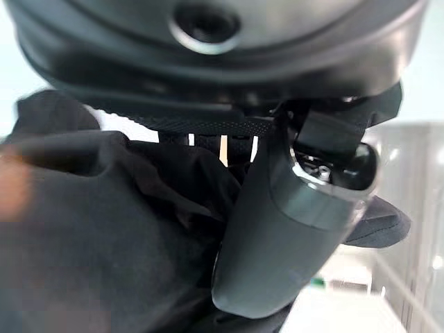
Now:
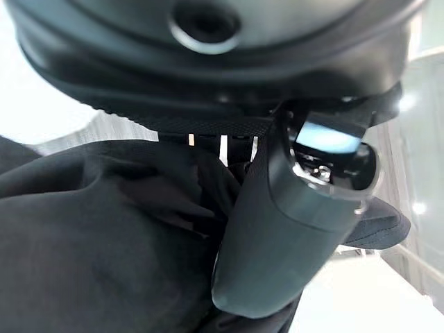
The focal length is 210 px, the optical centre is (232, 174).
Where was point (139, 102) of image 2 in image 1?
on the gripper
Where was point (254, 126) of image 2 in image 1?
on the gripper
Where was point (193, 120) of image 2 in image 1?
on the gripper
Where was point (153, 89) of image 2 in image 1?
on the gripper
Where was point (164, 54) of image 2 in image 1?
on the gripper
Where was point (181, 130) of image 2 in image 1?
on the gripper
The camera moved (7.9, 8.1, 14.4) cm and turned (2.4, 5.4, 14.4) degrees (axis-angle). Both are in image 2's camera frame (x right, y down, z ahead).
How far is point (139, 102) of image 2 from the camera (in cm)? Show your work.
In image 1: it moves with the camera, so can't triangulate
Depth by eye ≈ 6.0 cm
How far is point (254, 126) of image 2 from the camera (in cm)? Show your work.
In image 1: it moves with the camera, so can't triangulate
Depth by eye ≈ 7.3 cm
